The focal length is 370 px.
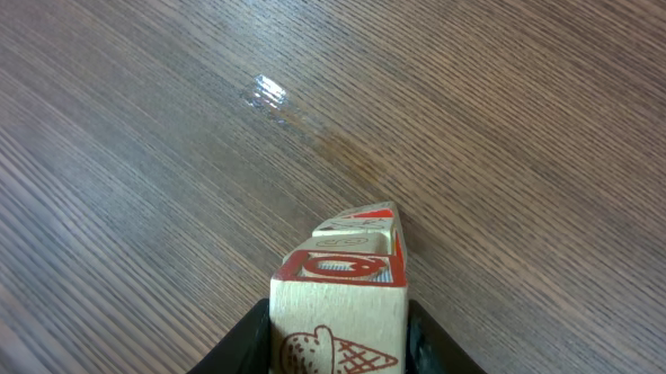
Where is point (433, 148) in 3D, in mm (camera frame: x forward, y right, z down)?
(186, 51, -20)

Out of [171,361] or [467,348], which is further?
[171,361]

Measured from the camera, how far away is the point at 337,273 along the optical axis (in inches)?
3.43

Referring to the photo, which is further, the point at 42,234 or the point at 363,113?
the point at 42,234

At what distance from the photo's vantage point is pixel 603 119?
167mm

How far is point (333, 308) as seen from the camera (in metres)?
0.081

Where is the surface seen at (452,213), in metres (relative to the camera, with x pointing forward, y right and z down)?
(0.186, 0.061, 0.014)

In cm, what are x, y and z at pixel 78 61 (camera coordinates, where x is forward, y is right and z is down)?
(23.2, -16.2, -8.0)

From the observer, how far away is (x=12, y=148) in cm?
24.9

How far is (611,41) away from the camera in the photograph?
0.164 m

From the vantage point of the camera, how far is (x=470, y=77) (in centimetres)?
17.9

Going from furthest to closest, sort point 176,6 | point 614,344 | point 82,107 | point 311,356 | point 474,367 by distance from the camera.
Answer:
point 82,107 → point 176,6 → point 614,344 → point 311,356 → point 474,367

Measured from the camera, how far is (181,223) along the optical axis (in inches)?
8.79

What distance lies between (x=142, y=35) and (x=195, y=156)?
3.17 inches

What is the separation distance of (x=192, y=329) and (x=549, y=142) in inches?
8.94

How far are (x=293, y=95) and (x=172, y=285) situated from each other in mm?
139

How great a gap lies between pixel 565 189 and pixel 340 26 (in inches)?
5.48

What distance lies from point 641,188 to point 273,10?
0.671 feet

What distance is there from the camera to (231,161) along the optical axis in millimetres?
212

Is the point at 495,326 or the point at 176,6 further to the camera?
the point at 176,6

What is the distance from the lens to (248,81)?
0.676 feet

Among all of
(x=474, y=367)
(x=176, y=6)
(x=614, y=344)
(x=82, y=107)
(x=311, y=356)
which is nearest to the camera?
(x=474, y=367)

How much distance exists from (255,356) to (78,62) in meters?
0.244
